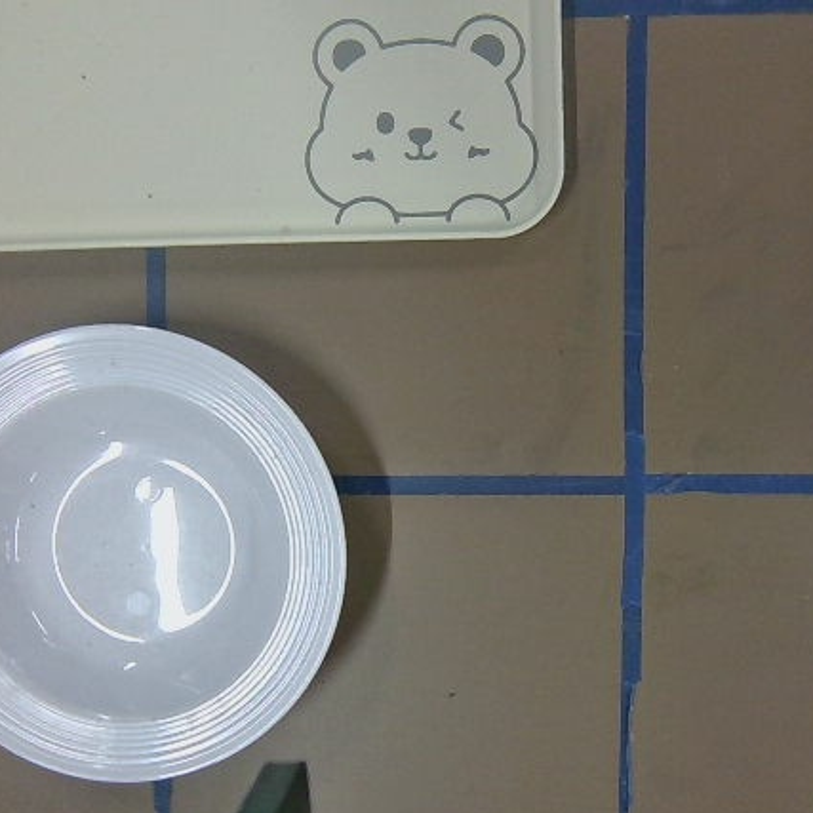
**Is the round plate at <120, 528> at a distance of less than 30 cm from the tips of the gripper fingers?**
No.

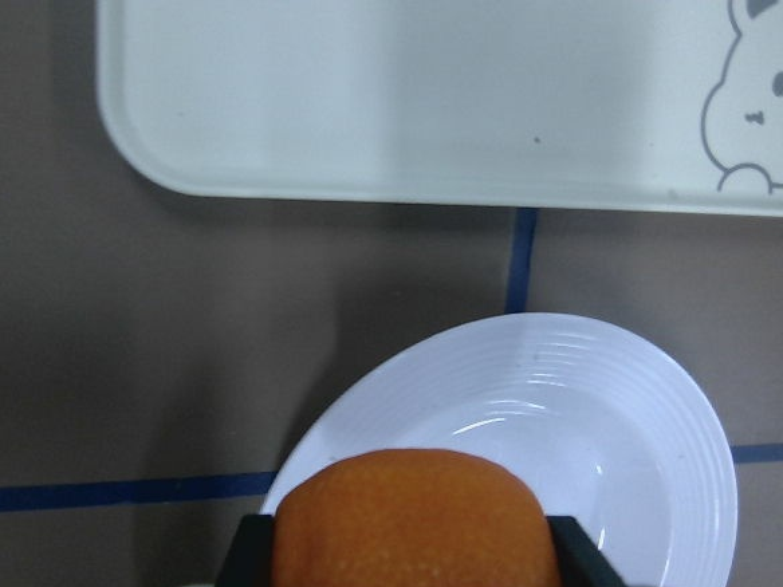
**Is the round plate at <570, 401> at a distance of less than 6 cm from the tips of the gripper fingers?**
No.

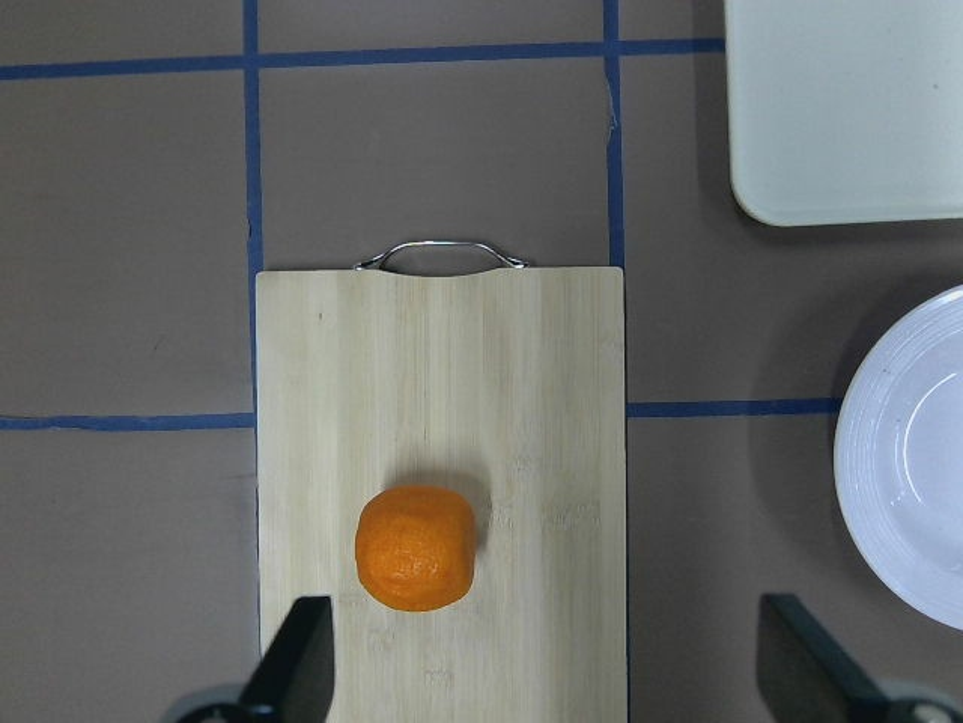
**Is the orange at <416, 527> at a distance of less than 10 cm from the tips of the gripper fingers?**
No.

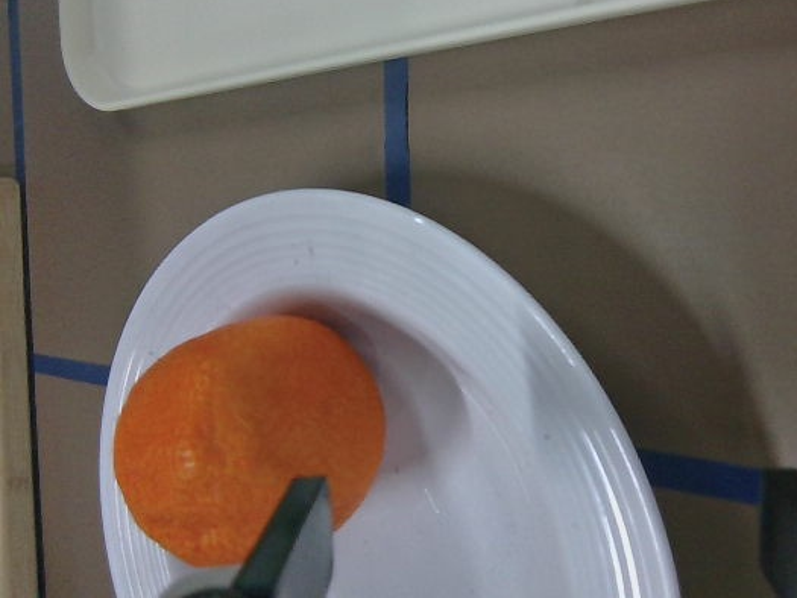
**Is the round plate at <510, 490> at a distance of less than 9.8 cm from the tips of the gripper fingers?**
Yes.

